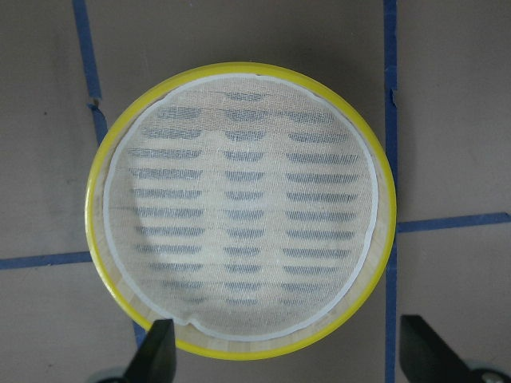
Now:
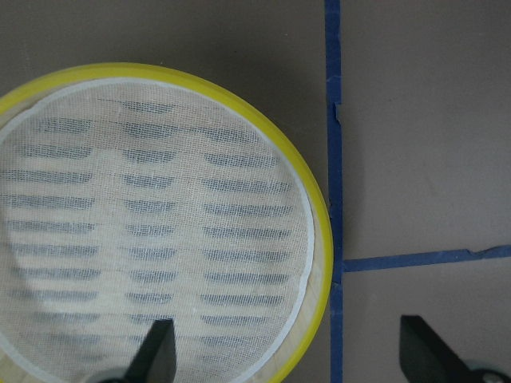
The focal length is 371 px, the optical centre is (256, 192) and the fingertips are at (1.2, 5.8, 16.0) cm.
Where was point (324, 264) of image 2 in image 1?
[389, 219]
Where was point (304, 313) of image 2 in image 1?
[370, 261]
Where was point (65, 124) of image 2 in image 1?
[182, 111]
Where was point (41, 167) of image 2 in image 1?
[162, 146]
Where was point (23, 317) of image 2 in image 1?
[144, 267]
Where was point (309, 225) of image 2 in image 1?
[374, 189]
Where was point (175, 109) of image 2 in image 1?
[266, 97]
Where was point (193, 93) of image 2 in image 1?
[282, 84]
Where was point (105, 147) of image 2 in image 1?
[212, 129]
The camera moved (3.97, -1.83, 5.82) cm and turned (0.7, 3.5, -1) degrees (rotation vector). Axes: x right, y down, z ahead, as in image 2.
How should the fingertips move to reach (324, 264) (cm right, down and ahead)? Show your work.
Same point in image 1: (389, 219)
Lens distortion: small
With the camera's turn undone = (389, 219) rotated by (-0.7, -3.5, 1) degrees = (364, 225)
Parallax in x = 364 - 324 = 40 px
Pixels from centre = 364 - 256 = 108 px
Depth = (focal length × move right - pixels from centre × move ahead) / parallax = (371 × 3.97 - 108 × 5.82) / 40 = (1472.87 - 628.56) / 40 = 844.31 / 40 = 21.1 cm
Right of the camera = (x - centre x) × depth / focal length = (324 - 256) × 21.1 / 371 = 3.9 cm
Down from the camera = (y - centre y) × depth / focal length = (264 - 192) × 21.1 / 371 = 4.1 cm
Offset = (right, down, depth) - fingertips = (3.9, 4.1, 21.1) - (1.2, 5.8, 16.0) = (2.7, -1.7, 5.1) cm
Between the fingers? no
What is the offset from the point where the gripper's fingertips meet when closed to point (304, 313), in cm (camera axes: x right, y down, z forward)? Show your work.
Same point in image 1: (370, 261)
Lens distortion: small
With the camera's turn undone = (370, 261) rotated by (-0.7, -3.5, 1) degrees = (345, 266)
Parallax in y = 266 - 313 = -47 px
Pixels from centre = 266 - 192 = 74 px
Depth = (focal length × move down - pixels from centre × move ahead) / parallax = (371 × (-1.83) - 74 × 5.82) / (-47) = (-678.93 - 430.68) / (-47) = -1109.61 / (-47) = 23.6 cm
Right of the camera = (x - centre x) × depth / focal length = (304 - 256) × 23.6 / 371 = 3.1 cm
Down from the camera = (y - centre y) × depth / focal length = (313 - 192) × 23.6 / 371 = 7.7 cm
Offset = (right, down, depth) - fingertips = (3.1, 7.7, 23.6) - (1.2, 5.8, 16.0) = (1.9, 1.9, 7.6) cm
Between the fingers? no
